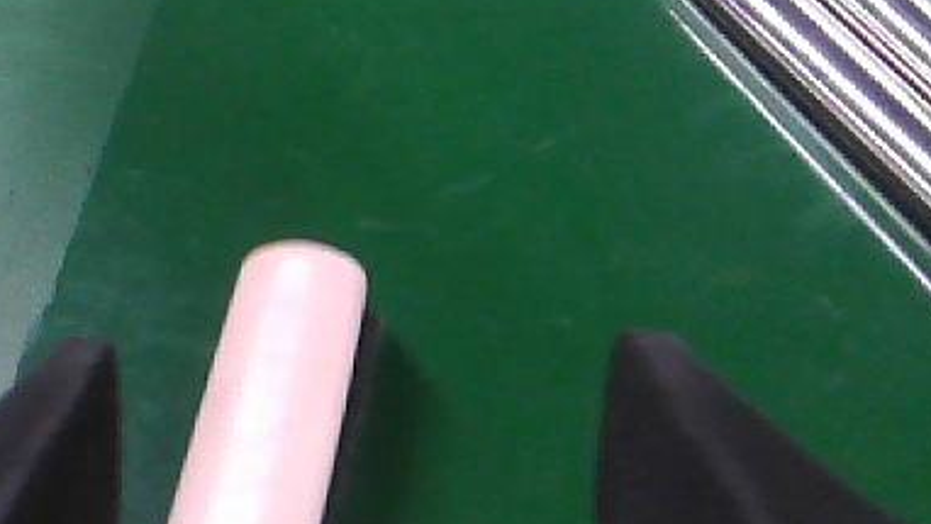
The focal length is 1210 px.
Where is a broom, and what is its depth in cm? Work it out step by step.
Position in the image: (249, 503)
Endpoints: (175, 485), (322, 520)
Apparent size = √((322 - 175)² + (520 - 485)²) = 151 px
Actual size ≈ 4.0 cm
Distance = focal length · actual size / apparent size = 1210 · 4.0 / 151 = 32.1 cm
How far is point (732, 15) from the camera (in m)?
0.48
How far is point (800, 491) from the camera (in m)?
0.09
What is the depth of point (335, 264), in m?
0.34
